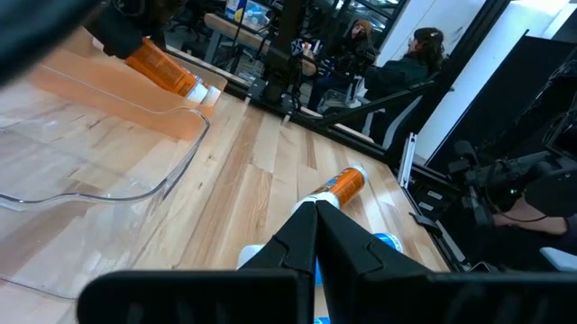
1. What's the length of the vector from the point at <13, 223> to the table seen at <261, 171> (centimetres)? Reply in plain English.
A straight line from the point at <13, 223> to the table seen at <261, 171> would be 31.1 cm long.
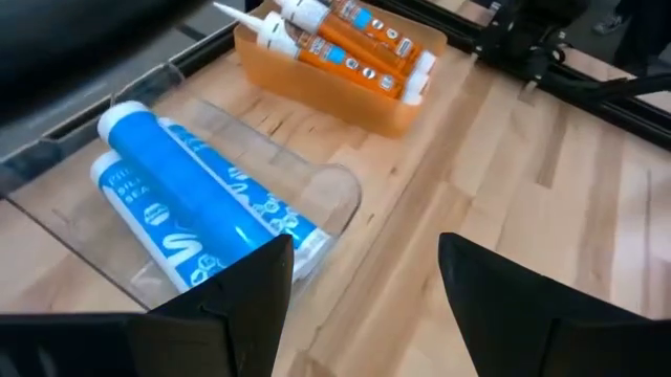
2. What's the length of the vector from the point at <263, 61> to the point at <315, 167> (centimetres)? Reply in plain English.
A straight line from the point at <263, 61> to the point at <315, 167> would be 15.6 cm long.
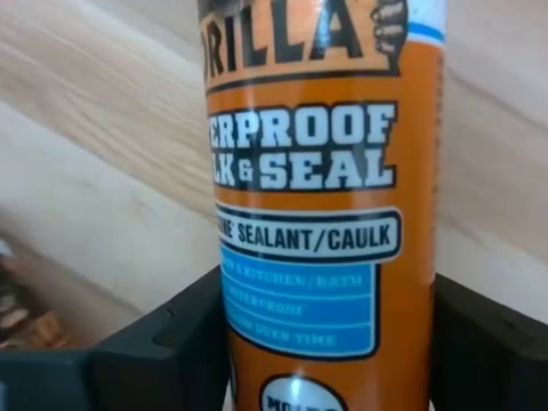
3. What's the length of the vector from the orange sealant tube seen at <316, 171> to the point at <250, 377> (centimetres)? Reply in plain English.
A straight line from the orange sealant tube seen at <316, 171> to the point at <250, 377> would be 4.0 cm long.
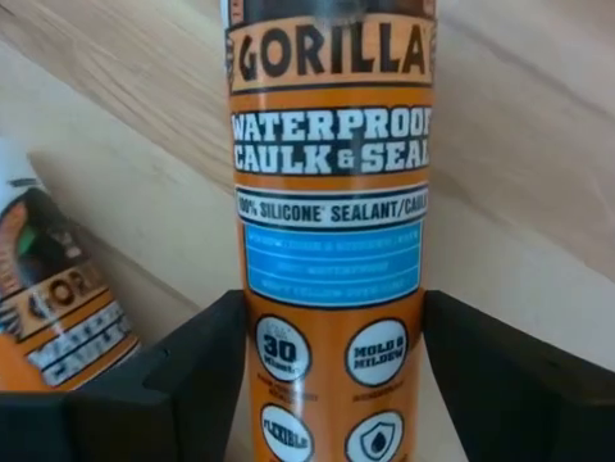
4. What's the length of the vector from the orange sealant tube seen at <331, 244> to the point at <500, 69> (centimetres)? Reply in plain English.
A straight line from the orange sealant tube seen at <331, 244> to the point at <500, 69> would be 6.8 cm long.
